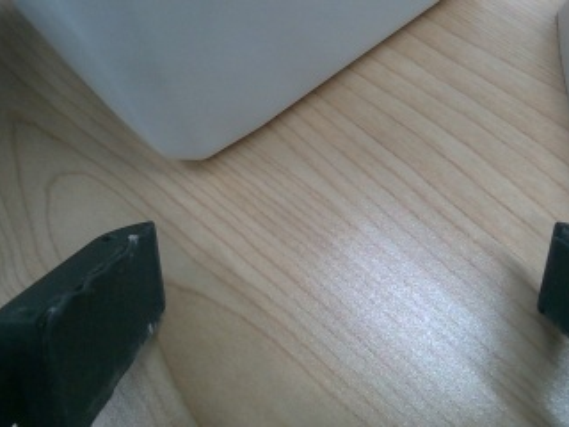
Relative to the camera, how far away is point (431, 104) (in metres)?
0.123

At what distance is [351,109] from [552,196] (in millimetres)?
65

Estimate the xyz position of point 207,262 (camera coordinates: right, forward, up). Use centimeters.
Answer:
(-2.0, 10.5, -1.3)

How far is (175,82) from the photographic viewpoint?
0.260 feet

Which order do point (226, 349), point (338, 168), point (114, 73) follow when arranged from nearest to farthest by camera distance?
point (114, 73)
point (226, 349)
point (338, 168)

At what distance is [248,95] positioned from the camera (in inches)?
3.71

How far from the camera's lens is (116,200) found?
0.381ft

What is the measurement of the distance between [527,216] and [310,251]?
0.062 metres

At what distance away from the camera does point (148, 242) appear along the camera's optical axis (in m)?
0.082

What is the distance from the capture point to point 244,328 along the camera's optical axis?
0.097 m

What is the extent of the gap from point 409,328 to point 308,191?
0.046 meters

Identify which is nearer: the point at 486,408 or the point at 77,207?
the point at 486,408

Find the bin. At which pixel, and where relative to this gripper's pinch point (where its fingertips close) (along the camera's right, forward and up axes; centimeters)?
(208,61), offset (-3.3, -3.1, 3.8)

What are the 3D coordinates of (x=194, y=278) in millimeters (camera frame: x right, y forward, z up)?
(-23, 103, -17)

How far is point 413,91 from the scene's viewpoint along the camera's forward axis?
0.125m

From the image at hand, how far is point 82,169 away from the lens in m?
0.122

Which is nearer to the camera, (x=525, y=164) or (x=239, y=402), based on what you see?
(x=239, y=402)

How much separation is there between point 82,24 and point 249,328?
71 millimetres
